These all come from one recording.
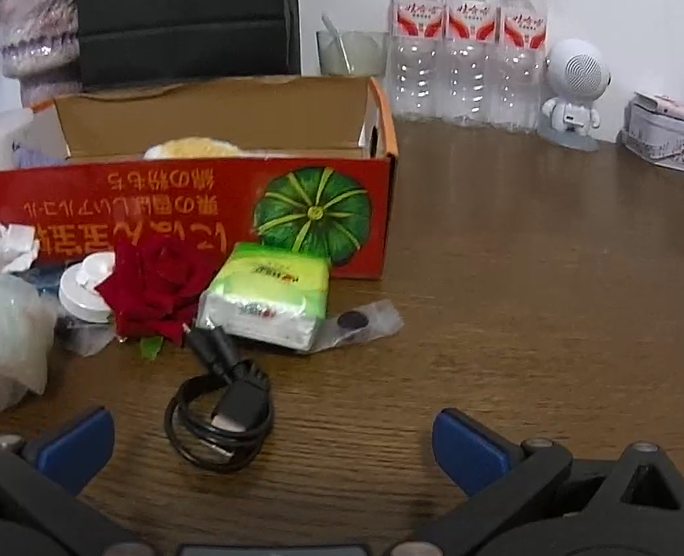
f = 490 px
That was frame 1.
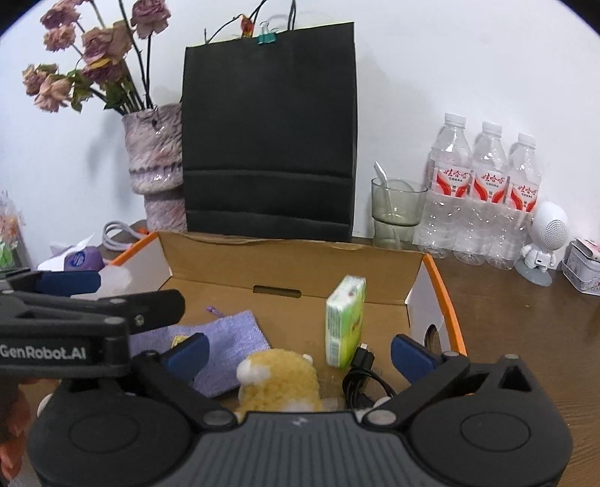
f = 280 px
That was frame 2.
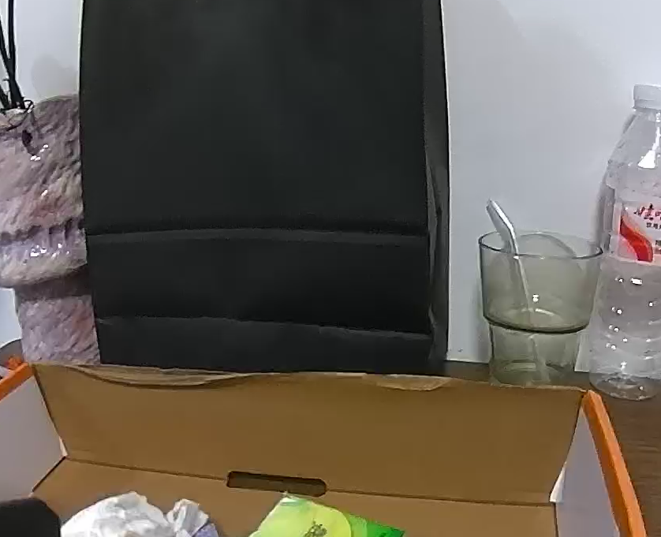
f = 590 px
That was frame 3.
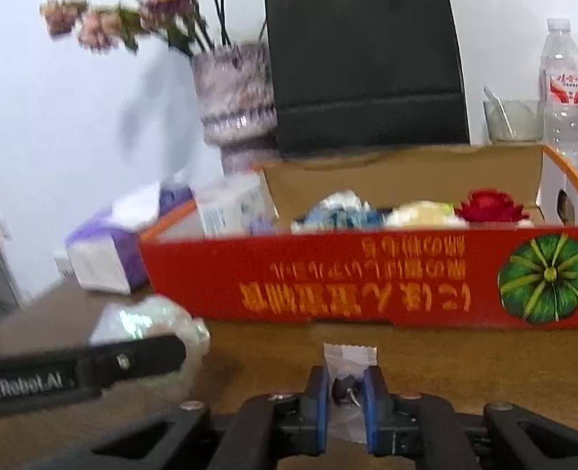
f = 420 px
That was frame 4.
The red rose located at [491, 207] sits 28.0 centimetres from the camera.
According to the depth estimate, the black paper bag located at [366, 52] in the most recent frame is 48.7 centimetres from the camera.
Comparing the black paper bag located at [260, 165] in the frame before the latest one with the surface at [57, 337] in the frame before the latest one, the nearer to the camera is the black paper bag located at [260, 165] in the frame before the latest one.
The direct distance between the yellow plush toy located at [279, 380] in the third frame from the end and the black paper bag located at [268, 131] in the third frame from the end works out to 29.5 centimetres.
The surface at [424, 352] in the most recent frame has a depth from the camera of 22.6 centimetres.
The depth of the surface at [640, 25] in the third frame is 35.6 centimetres.
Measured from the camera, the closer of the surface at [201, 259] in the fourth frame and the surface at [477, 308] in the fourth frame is the surface at [477, 308] in the fourth frame.
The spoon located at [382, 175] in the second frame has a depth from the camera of 41.4 centimetres.
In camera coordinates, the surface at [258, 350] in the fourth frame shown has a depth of 26.6 centimetres.
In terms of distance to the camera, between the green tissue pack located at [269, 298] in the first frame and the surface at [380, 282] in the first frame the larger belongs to the surface at [380, 282] in the first frame.
